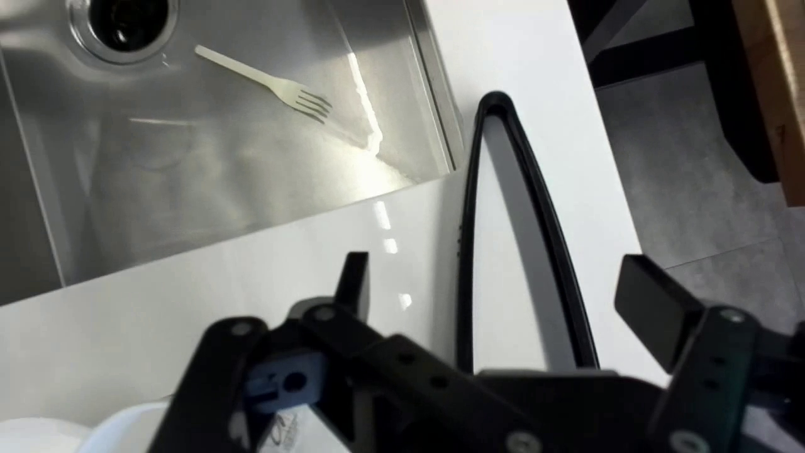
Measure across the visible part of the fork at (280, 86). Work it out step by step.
Physical span ≈ 13.1 cm
Edges: (220, 53), (328, 113)
Span in the image = √((328 - 220)² + (113 - 53)²) = 124 px
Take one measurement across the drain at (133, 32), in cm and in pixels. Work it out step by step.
Physical span ≈ 10.9 cm
Edges: (73, 32), (172, 32)
Span in the image = 172 - 73 = 99 px
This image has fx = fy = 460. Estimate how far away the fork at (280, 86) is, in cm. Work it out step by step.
Distance = focal length · physical span / span in the image = 460 · 13.1 / 124 = 48.6 cm
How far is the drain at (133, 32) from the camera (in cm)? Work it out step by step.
Distance = focal length · physical span / span in the image = 460 · 10.9 / 99 = 50.6 cm
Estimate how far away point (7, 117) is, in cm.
48.0
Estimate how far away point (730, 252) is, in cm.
112.5
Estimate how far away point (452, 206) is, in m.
0.293
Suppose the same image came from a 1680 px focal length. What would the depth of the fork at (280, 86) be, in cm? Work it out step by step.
Distance = focal length · physical span / span in the image = 1680 · 13.1 / 124 = 177.5 cm
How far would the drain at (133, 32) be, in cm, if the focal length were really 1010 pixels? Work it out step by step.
Distance = focal length · physical span / span in the image = 1010 · 10.9 / 99 = 111.2 cm
